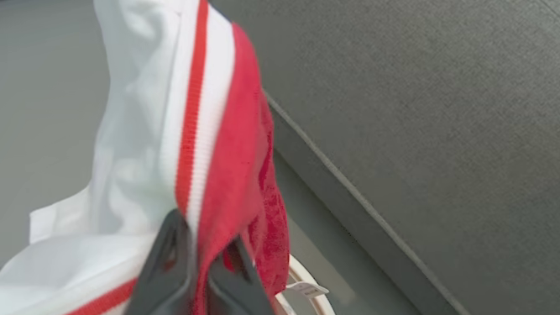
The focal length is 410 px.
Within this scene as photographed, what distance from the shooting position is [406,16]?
1.157ft

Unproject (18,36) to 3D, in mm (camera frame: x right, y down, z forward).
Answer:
(-343, -165, 497)

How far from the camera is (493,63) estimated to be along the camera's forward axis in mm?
335

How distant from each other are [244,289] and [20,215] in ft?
1.300

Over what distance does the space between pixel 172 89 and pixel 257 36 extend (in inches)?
14.50

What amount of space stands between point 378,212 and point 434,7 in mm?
188

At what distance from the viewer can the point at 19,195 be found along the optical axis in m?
0.386

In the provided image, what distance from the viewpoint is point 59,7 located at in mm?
557

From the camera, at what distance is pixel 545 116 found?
1.074 ft

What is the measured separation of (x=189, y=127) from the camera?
3.46 inches

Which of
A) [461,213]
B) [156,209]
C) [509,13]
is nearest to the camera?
[156,209]

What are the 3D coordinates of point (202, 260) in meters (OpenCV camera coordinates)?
(-0.015, 0.021, 0.081)

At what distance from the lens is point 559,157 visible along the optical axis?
0.329 m

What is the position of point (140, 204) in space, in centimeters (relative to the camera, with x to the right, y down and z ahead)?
(-3.2, 1.1, 9.1)

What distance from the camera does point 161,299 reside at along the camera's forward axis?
0.225 feet

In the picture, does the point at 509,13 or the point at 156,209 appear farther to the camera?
the point at 509,13

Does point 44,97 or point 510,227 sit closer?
point 510,227

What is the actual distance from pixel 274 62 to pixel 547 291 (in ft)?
1.006

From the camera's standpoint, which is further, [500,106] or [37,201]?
[37,201]

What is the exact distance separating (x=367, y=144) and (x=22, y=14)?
48.3cm

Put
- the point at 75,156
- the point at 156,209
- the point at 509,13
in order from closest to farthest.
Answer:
the point at 156,209
the point at 509,13
the point at 75,156

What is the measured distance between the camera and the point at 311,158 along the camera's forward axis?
0.465m

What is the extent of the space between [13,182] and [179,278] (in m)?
0.412
